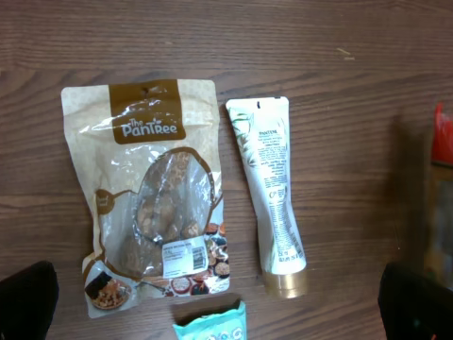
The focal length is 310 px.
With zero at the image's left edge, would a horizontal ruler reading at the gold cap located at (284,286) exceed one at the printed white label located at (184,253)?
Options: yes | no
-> yes
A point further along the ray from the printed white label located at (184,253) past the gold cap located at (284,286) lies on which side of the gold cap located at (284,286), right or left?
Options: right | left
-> right
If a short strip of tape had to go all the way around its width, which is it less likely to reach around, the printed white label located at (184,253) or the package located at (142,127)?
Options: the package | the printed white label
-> the package
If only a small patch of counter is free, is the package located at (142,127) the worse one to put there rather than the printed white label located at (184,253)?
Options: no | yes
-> yes
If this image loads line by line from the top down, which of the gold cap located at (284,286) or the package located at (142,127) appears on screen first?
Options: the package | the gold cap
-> the package
